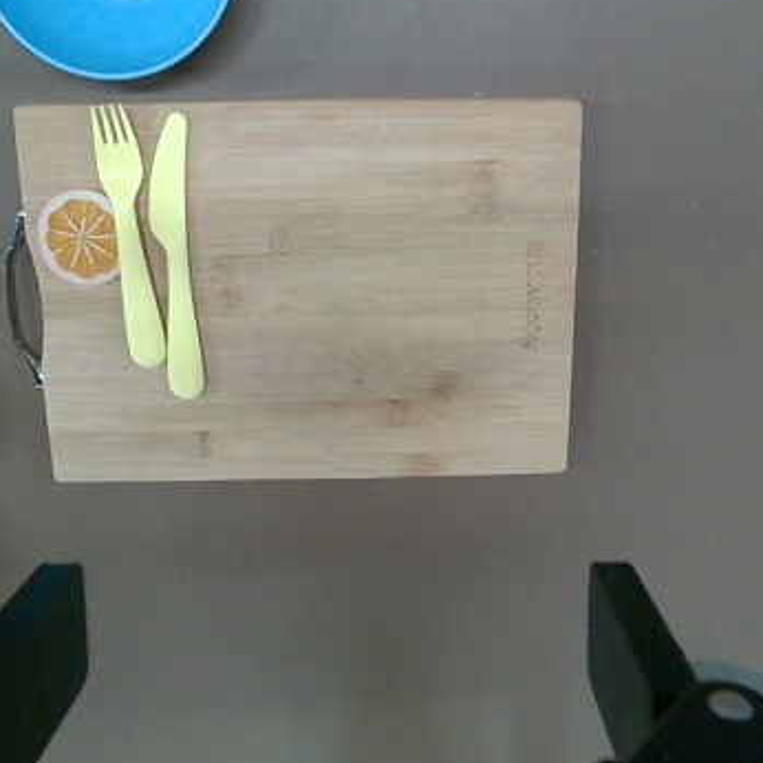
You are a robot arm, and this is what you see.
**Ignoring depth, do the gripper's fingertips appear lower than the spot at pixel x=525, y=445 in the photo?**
yes

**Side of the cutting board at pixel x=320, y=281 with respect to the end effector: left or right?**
left

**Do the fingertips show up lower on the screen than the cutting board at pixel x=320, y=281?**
yes

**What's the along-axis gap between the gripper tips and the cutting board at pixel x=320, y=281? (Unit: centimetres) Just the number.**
35.3

